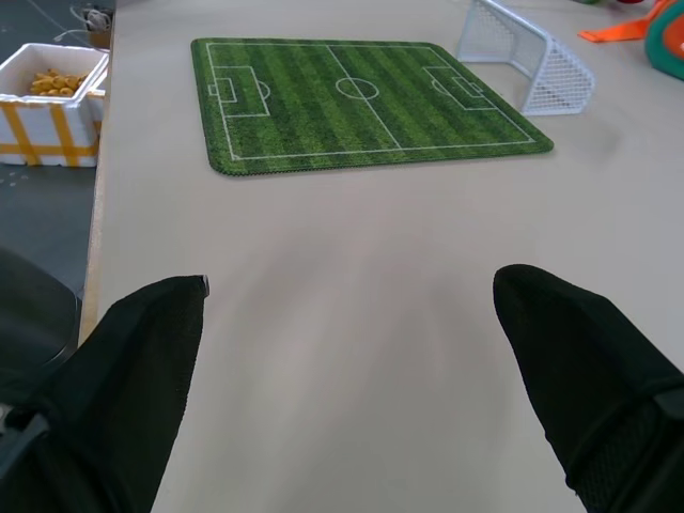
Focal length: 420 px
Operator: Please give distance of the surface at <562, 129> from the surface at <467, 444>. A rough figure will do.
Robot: ~11 in
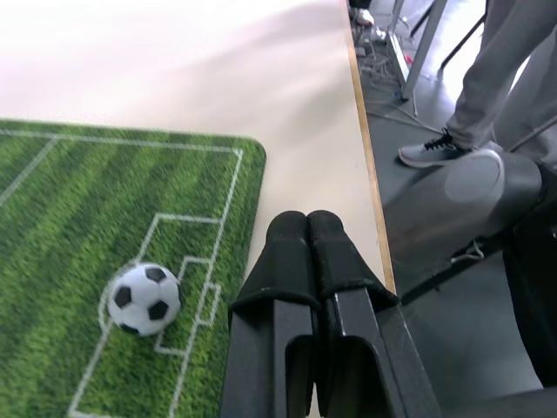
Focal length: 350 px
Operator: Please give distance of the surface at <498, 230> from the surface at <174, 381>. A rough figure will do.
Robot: ~14 in
